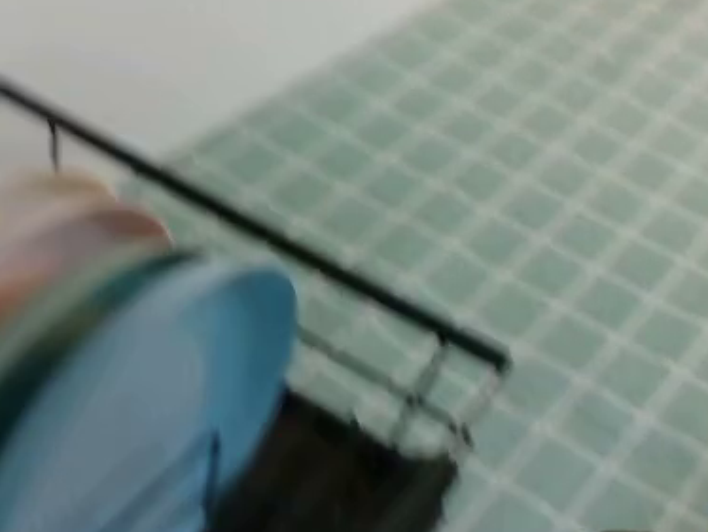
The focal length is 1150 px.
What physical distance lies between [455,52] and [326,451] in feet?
1.389

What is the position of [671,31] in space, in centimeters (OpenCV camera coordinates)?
(25.3, -18.7, 96.3)

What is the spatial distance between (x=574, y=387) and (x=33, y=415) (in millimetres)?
369

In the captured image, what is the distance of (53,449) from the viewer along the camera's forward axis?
0.350 metres

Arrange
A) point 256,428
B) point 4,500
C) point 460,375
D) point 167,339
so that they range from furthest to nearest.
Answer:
point 460,375, point 256,428, point 167,339, point 4,500

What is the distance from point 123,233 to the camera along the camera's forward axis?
41.1cm

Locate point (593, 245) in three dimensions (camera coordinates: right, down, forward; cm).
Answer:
(14.9, -1.3, 73.6)

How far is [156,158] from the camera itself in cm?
72.3

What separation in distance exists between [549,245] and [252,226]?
10.63 inches

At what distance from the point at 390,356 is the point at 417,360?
0.048 feet

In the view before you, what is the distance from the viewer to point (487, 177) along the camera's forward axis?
0.771 metres

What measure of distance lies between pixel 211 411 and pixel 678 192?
0.435 metres

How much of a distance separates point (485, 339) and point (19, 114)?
282 millimetres

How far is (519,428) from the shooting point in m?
0.611

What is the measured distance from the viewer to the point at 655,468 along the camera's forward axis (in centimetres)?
61.0

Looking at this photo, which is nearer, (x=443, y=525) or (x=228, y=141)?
(x=443, y=525)

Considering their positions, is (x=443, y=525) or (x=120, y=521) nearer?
(x=120, y=521)

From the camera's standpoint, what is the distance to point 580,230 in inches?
29.33

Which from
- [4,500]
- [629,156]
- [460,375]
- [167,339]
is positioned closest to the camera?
[4,500]

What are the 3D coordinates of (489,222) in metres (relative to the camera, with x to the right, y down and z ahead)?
(0.085, -0.027, 0.735)

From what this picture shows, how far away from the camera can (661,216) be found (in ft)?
2.528

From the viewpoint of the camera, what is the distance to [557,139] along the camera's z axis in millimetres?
820

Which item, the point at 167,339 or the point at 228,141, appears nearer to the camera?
the point at 167,339
